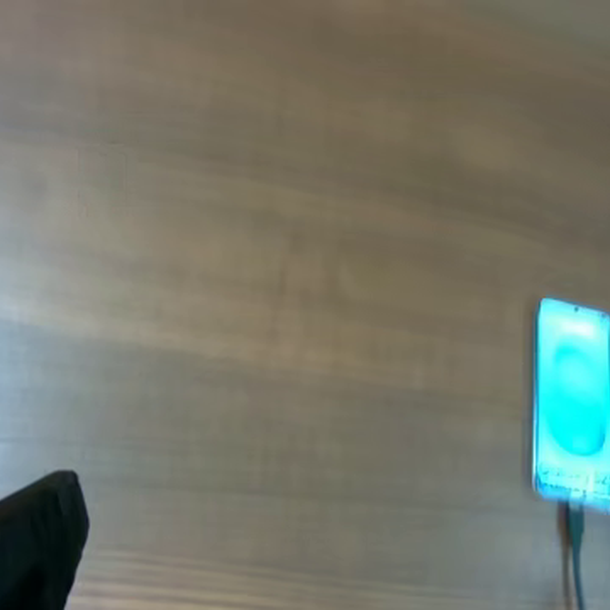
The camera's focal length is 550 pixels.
Tell me how far the end effector's fingertips are from the phone at (576, 431). Use metres. Digits only.
0.356

